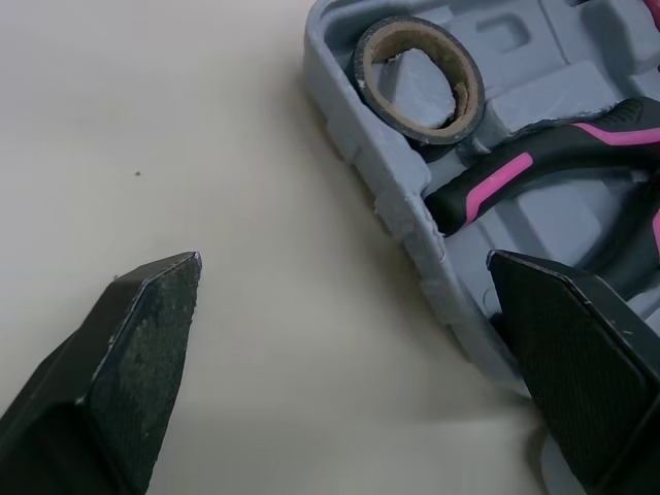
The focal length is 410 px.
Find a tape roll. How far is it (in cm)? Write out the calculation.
Pixel: (418, 77)
Edges: (368, 28), (471, 131)
Span in pixels = √((471 − 368)² + (131 − 28)²) = 146 px
Physical span ≈ 3.9 cm
Distance from the camera = focal length × physical span ÷ span in pixels = 410 × 3.9 ÷ 146 = 11.0 cm
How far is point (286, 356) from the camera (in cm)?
9.9
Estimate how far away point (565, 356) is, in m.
0.069
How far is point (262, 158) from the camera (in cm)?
11.0
